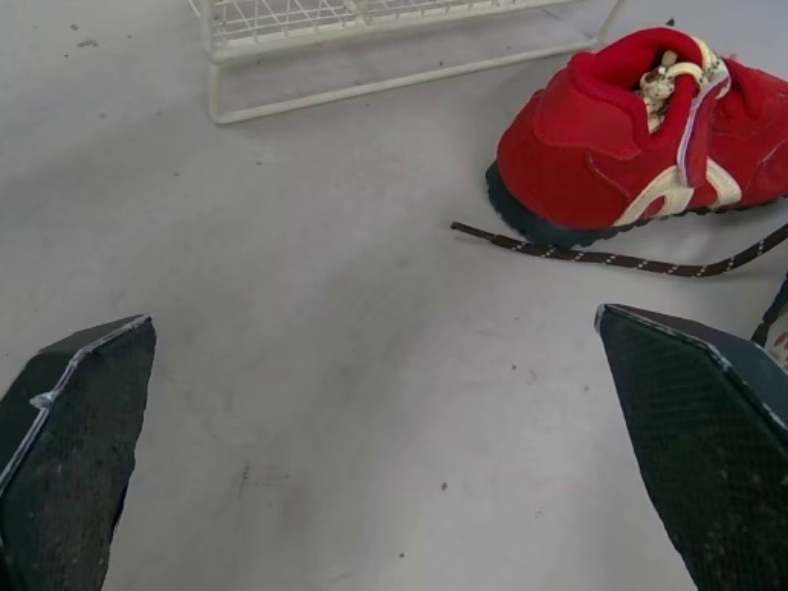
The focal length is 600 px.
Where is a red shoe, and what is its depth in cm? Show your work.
Pixel: (654, 125)
Opposite edges: (626, 37), (667, 216)
Size in pixels = √((667 - 626)² + (216 - 37)²) = 184 px
True size ≈ 6.9 cm
Distance = focal length × true size / size in pixels = 600 × 6.9 / 184 = 22.5 cm
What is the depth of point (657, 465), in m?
0.08
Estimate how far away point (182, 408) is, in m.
0.17
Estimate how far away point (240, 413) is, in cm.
17.2
